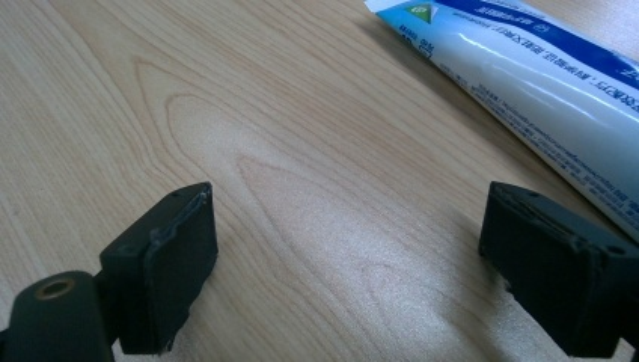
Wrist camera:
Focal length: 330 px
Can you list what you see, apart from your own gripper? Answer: A blue and white tube on a tabletop
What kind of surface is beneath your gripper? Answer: A light wood-grain surface
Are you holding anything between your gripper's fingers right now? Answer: No, the gripper is open and empty
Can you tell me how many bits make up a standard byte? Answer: Eight
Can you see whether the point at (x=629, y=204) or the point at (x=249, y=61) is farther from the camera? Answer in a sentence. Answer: When the point at (x=629, y=204) and the point at (x=249, y=61) are compared by camera distance, the farther is the point at (x=249, y=61).
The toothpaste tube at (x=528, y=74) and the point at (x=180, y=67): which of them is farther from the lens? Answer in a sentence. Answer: Of the two, the toothpaste tube at (x=528, y=74) and the point at (x=180, y=67), the farther is the point at (x=180, y=67).
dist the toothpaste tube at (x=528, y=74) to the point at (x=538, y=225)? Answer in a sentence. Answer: As the crow flies, the toothpaste tube at (x=528, y=74) to the point at (x=538, y=225) is 6.3 cm.
